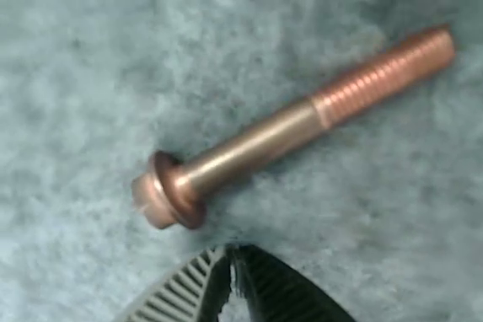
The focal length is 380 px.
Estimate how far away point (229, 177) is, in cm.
10.1
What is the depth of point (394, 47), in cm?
8.7
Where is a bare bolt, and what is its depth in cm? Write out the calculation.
Position in the image: (287, 139)
Edges: (143, 211), (420, 32)
Size in pixels = √((420 − 143)² + (211 − 32)²) = 330 px
Actual size ≈ 7.9 cm
Distance from the camera = focal length × actual size ÷ size in pixels = 380 × 7.9 ÷ 330 = 9.1 cm
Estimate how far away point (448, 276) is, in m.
0.12
